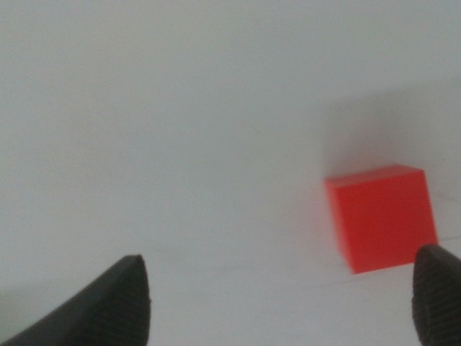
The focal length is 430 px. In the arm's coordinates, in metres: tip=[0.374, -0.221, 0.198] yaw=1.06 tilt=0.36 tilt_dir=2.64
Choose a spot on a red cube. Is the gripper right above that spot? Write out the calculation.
Red cube: at (379, 198)
Where the gripper would land: (282, 212)
Gap right in the picture ≈ 0.051 m
Gap up in the picture ≈ 0.011 m
Picture right, in the arm's axes = (cos(yaw), sin(yaw)) = (cos(1.06), sin(1.06)) = (0.489, 0.872)
Picture up, in the arm's axes = (-sin(yaw), cos(yaw)) = (-0.872, 0.489)
Move = gap right × picture right + gap up × picture up = 0.051 × (0.489, 0.872) + 0.011 × (-0.872, 0.489) = (0.015, 0.050) m
Target = tip + move = (0.374, -0.221) + (0.015, 0.050) = (0.389, -0.171) m
Distance to move = √(0.015² + 0.050²) = 0.052 m
Lined up (within 0.02 m)? 0.052 ≥ 0.02, so no
